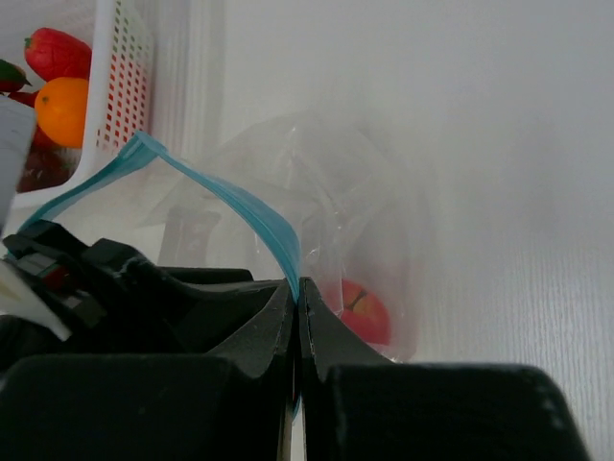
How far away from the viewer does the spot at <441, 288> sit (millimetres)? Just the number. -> 297
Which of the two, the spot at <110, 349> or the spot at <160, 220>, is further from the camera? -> spot at <160, 220>
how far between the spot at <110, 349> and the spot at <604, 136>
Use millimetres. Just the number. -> 338
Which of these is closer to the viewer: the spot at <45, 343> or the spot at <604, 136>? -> spot at <45, 343>
